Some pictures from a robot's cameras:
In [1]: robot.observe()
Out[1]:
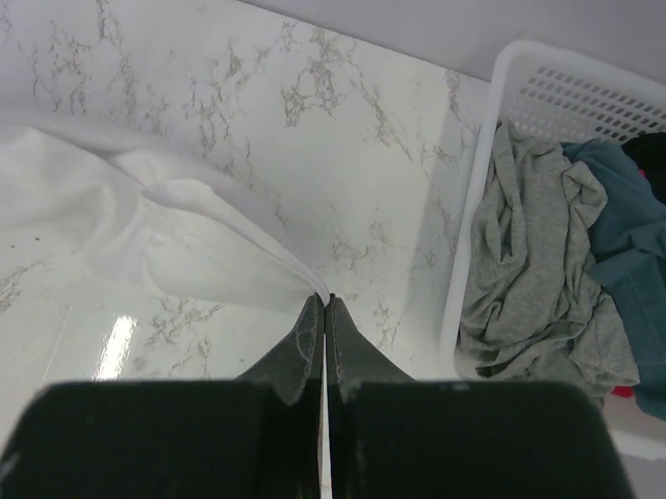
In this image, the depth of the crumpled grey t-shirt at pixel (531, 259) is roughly thirty-five centimetres.
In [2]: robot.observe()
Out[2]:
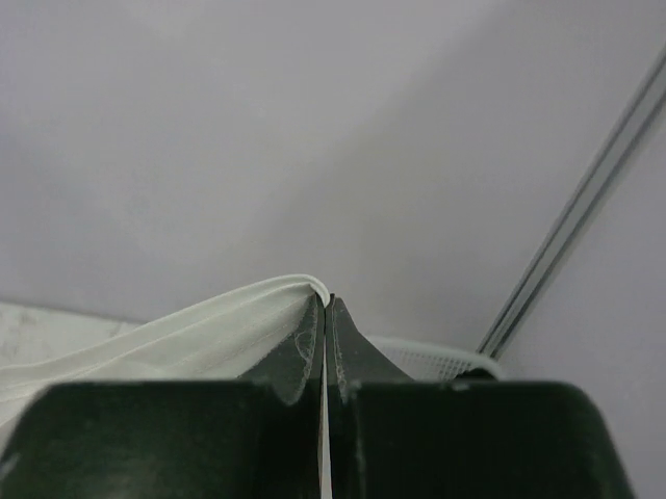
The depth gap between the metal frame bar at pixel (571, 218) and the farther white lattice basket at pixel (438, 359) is seventeen centimetres.
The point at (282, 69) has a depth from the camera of forty-seven centimetres.
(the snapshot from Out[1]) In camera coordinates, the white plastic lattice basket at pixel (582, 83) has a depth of forty-one centimetres.
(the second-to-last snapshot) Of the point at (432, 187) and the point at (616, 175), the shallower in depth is the point at (616, 175).
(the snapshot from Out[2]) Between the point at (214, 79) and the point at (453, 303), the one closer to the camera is the point at (214, 79).
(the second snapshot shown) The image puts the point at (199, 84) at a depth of forty-nine centimetres.
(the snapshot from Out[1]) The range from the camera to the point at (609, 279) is thirty-five centimetres.
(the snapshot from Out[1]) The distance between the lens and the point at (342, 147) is forty-six centimetres.
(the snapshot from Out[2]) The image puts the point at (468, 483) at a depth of three centimetres.
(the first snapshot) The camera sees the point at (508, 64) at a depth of thirty-eight centimetres.
